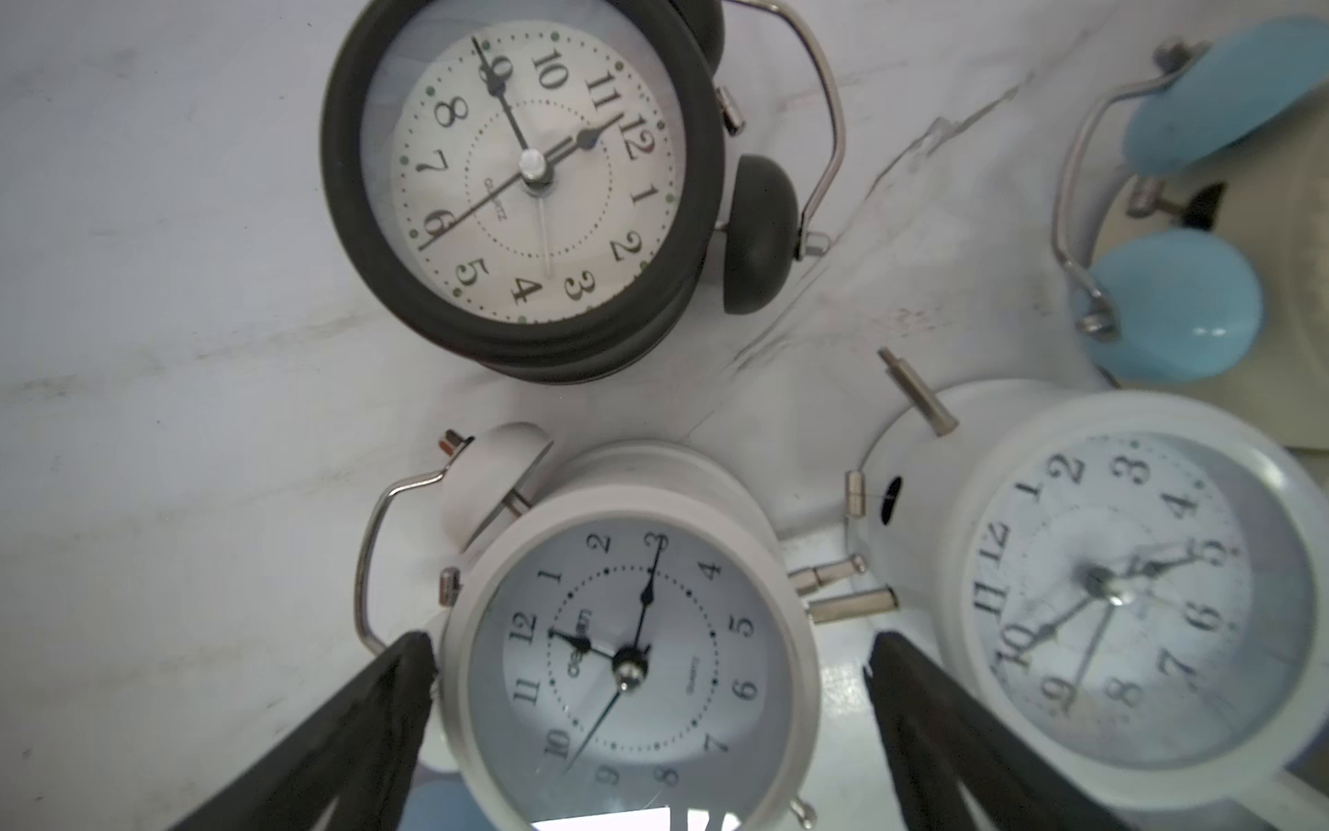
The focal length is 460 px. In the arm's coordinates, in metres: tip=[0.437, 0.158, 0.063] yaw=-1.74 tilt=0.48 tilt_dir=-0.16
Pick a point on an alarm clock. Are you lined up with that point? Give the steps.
Alarm clock: at (523, 143)
Spot straight below the gripper: (652, 652)
Gap right in the image: about -0.027 m
Gap up in the image: about 0.100 m
Image right, in the arm's axes = (cos(yaw), sin(yaw)) = (cos(-1.74), sin(-1.74)) = (-0.168, -0.986)
Image up, in the arm's axes = (-sin(yaw), cos(yaw)) = (0.986, -0.168)
Move = gap right * image right + gap up * image up = -0.027 * (-0.168, -0.986) + 0.100 * (0.986, -0.168) = (0.103, 0.010) m
Goal = tip + move = (0.437, 0.158) + (0.103, 0.010) = (0.540, 0.168) m
Distance to move = sqrt(0.103^2 + 0.010^2) = 0.103 m
Lined up (within 0.02 m)? 0.103 >= 0.02, so no
